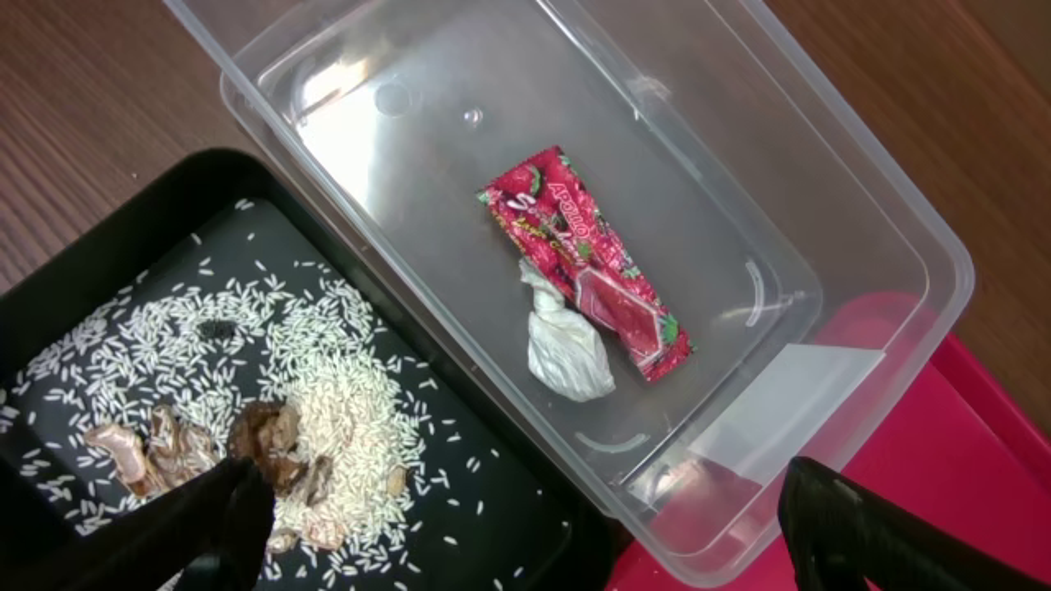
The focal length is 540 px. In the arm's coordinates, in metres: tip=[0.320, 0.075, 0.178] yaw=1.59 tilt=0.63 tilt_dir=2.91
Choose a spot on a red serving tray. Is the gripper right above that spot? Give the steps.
Red serving tray: pixel (954, 458)
Going straight down, the gripper lands at: (461, 414)
Error right in the picture ≈ 0.303 m
Error up in the picture ≈ -0.028 m
Picture right, in the arm's axes = (cos(yaw), sin(yaw)) = (cos(1.59), sin(1.59)) = (-0.019, 1.000)
Picture up, in the arm's axes = (-sin(yaw), cos(yaw)) = (-1.000, -0.019)
Move = error right · picture right + error up · picture up = 0.303 · (-0.019, 1.000) + (-0.028) · (-1.000, -0.019) = (0.022, 0.304) m
New position = tip + move = (0.320, 0.075) + (0.022, 0.304) = (0.342, 0.379) m
Distance to move = √(0.022² + 0.304²) = 0.305 m
Lined up (within 0.02 m)? 0.305 ≥ 0.02, so no
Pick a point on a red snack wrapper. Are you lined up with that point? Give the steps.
Red snack wrapper: pixel (537, 199)
Going straight down, the gripper lands at: (461, 414)
Error right in the picture ≈ 0.035 m
Error up in the picture ≈ 0.111 m
Picture right, in the arm's axes = (cos(yaw), sin(yaw)) = (cos(1.59), sin(1.59)) = (-0.019, 1.000)
Picture up, in the arm's axes = (-sin(yaw), cos(yaw)) = (-1.000, -0.019)
Move = error right · picture right + error up · picture up = 0.035 · (-0.019, 1.000) + 0.111 · (-1.000, -0.019) = (-0.112, 0.033) m
New position = tip + move = (0.320, 0.075) + (-0.112, 0.033) = (0.208, 0.108) m
Distance to move = √((-0.112)² + 0.033²) = 0.117 m
Lined up (within 0.02 m)? 0.117 ≥ 0.02, so no
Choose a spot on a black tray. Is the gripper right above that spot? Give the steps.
Black tray: pixel (546, 524)
Going straight down, the gripper lands at: (461, 414)
Error right in the picture ≈ 0.046 m
Error up in the picture ≈ -0.057 m
Picture right, in the arm's axes = (cos(yaw), sin(yaw)) = (cos(1.59), sin(1.59)) = (-0.019, 1.000)
Picture up, in the arm's axes = (-sin(yaw), cos(yaw)) = (-1.000, -0.019)
Move = error right · picture right + error up · picture up = 0.046 · (-0.019, 1.000) + (-0.057) · (-1.000, -0.019) = (0.056, 0.047) m
New position = tip + move = (0.320, 0.075) + (0.056, 0.047) = (0.376, 0.122) m
Distance to move = √(0.056² + 0.047²) = 0.073 m
Lined up (within 0.02 m)? 0.073 ≥ 0.02, so no
